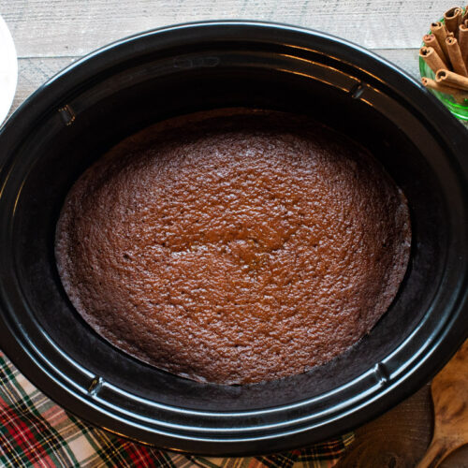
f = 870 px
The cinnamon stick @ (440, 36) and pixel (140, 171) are 0.228 metres apart.
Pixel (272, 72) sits 0.569 metres from the camera.
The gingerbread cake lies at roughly 0.617 metres from the camera.
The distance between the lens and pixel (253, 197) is 0.624 metres.
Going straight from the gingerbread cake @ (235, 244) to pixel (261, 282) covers 0.032 metres.
